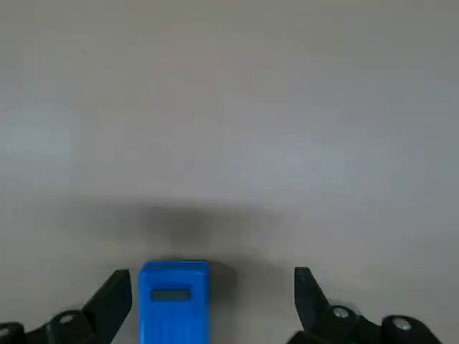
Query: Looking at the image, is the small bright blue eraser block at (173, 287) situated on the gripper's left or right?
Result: Relative to my fingers, the small bright blue eraser block at (173, 287) is on my left.
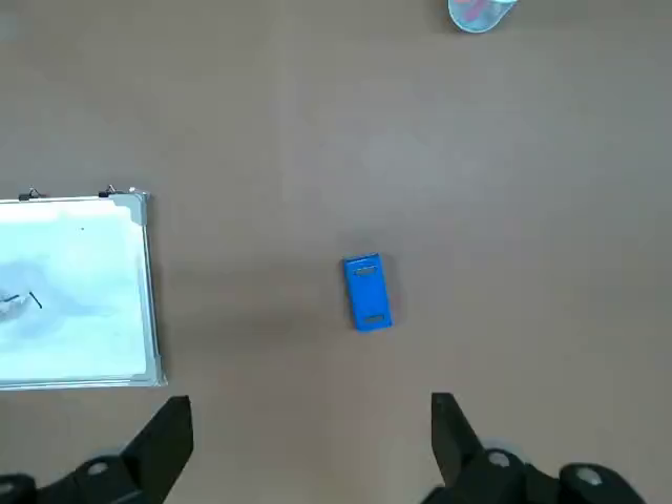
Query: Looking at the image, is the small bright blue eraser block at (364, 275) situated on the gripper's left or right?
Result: Relative to my fingers, the small bright blue eraser block at (364, 275) is on my right.
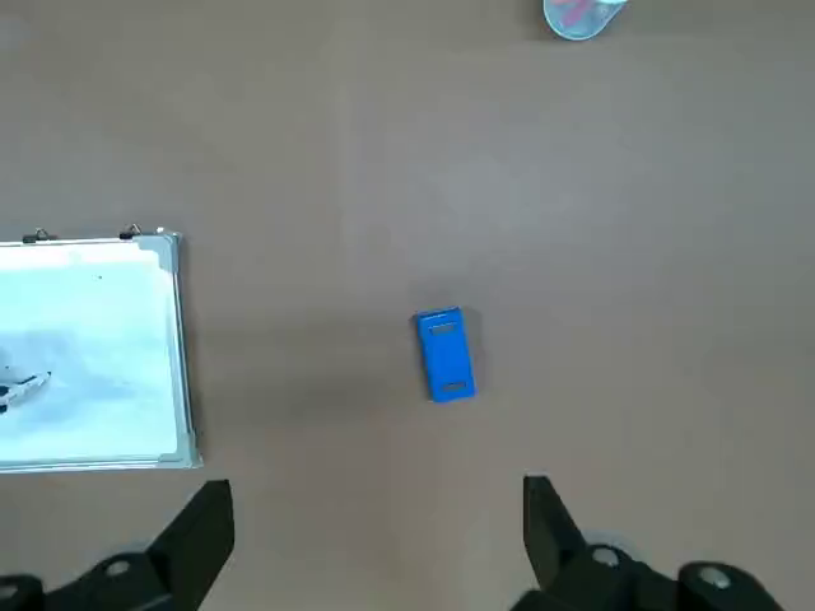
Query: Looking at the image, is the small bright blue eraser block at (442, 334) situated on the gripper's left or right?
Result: Relative to my fingers, the small bright blue eraser block at (442, 334) is on my right.
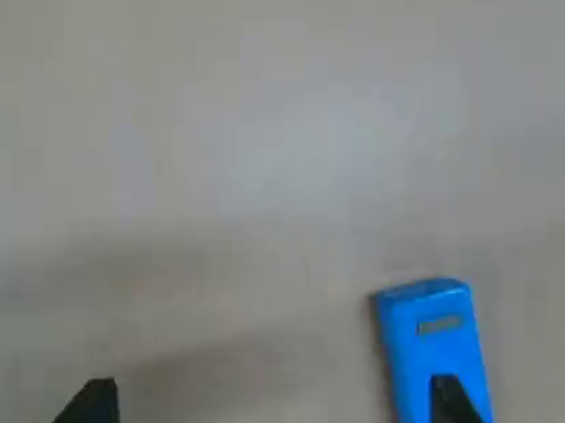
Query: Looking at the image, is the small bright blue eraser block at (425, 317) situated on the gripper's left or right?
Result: Relative to my fingers, the small bright blue eraser block at (425, 317) is on my right.
